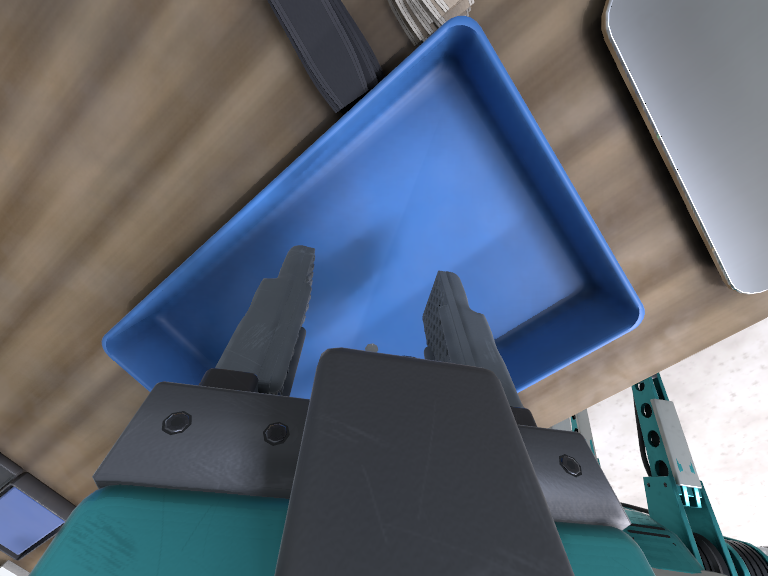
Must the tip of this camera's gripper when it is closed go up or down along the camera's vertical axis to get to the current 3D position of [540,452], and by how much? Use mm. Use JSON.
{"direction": "down", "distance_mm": 37}

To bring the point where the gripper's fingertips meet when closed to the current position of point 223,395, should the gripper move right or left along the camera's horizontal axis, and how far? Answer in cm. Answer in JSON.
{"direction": "left", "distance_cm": 2.7}

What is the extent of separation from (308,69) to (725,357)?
156.4cm

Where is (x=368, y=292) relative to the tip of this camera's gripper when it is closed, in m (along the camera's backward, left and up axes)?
(-0.103, 0.007, -0.005)

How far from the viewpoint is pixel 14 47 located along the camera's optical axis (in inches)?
8.63

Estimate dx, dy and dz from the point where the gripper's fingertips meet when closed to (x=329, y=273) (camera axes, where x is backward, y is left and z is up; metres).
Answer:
(-0.099, 0.036, 0.009)

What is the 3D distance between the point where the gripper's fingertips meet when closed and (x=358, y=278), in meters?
0.10

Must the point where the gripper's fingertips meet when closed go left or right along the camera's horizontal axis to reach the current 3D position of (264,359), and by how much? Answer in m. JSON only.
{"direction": "left", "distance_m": 0.027}

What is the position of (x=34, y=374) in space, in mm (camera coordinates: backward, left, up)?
(-311, 322, -80)

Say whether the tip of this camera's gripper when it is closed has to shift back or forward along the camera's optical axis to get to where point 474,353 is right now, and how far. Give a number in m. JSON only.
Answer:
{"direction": "back", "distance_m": 0.049}

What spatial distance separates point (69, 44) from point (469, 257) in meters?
0.30

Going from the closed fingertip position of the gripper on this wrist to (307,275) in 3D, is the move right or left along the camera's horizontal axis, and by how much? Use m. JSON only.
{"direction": "left", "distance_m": 0.025}

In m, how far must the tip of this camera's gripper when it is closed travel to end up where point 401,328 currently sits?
0.12

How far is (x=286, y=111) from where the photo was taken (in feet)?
0.73

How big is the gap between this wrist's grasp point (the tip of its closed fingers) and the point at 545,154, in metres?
0.11

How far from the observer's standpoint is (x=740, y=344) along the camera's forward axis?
111.9cm

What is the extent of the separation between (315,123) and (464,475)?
233 millimetres

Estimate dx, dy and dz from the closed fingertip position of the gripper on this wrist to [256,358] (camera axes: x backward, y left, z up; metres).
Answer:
(0.069, 0.028, -0.020)

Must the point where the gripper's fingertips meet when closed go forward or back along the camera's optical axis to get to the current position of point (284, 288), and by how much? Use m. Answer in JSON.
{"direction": "back", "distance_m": 0.042}

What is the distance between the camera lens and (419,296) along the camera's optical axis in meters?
0.26
